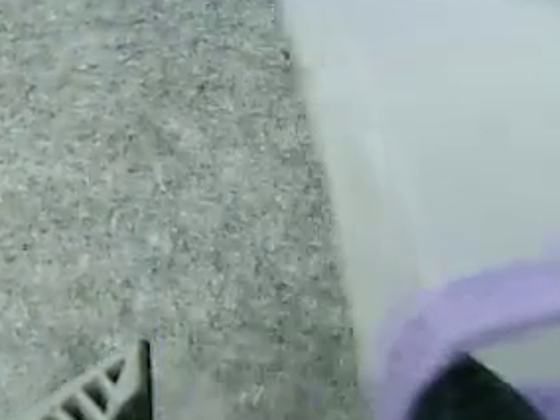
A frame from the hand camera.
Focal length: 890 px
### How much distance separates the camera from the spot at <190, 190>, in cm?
25.5 cm

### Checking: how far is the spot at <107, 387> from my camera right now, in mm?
115 mm

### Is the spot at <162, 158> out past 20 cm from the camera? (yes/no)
yes

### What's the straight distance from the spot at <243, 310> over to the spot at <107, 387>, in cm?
12.2 cm

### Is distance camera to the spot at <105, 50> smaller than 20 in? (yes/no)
yes

